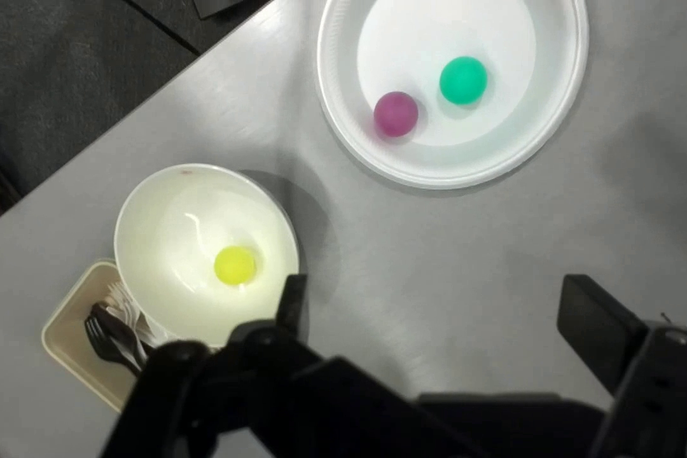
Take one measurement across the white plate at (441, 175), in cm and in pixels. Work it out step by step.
True span ~ 21.5 cm
Edge pixels: (320, 95), (575, 95)
Apparent span = 575 - 320 = 255 px
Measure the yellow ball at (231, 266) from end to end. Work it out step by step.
True span ~ 4.1 cm
Edge pixels: (214, 270), (255, 261)
Apparent span = sqrt((255 - 214)**2 + (270 - 261)**2) = 42 px
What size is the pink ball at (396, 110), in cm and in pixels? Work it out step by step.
True span ~ 3.9 cm
Edge pixels: (396, 91), (396, 137)
Apparent span = 137 - 91 = 46 px
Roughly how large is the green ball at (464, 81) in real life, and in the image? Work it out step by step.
True span ~ 4.0 cm
Edge pixels: (442, 70), (484, 91)
Apparent span = sqrt((484 - 442)**2 + (91 - 70)**2) = 47 px
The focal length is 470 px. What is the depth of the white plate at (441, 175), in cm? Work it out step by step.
Distance from the camera = focal length * true span / apparent span = 470 * 21.5 / 255 = 39.6 cm
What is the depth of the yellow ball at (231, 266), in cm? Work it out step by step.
Distance from the camera = focal length * true span / apparent span = 470 * 4.1 / 42 = 45.9 cm
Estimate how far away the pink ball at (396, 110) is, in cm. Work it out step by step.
Distance from the camera = focal length * true span / apparent span = 470 * 3.9 / 46 = 39.8 cm
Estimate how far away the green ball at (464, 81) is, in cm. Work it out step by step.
Distance from the camera = focal length * true span / apparent span = 470 * 4.0 / 47 = 40.0 cm
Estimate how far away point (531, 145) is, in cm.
40.2
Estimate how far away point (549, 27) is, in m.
0.385
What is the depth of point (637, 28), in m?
0.387
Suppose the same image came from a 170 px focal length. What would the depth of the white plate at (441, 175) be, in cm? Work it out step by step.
Distance from the camera = focal length * true span / apparent span = 170 * 21.5 / 255 = 14.3 cm
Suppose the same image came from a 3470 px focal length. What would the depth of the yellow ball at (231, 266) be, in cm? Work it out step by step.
Distance from the camera = focal length * true span / apparent span = 3470 * 4.1 / 42 = 338.7 cm
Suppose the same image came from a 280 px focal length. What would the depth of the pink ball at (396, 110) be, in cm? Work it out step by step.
Distance from the camera = focal length * true span / apparent span = 280 * 3.9 / 46 = 23.7 cm
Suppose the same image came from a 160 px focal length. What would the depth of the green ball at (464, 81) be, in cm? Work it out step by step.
Distance from the camera = focal length * true span / apparent span = 160 * 4.0 / 47 = 13.6 cm
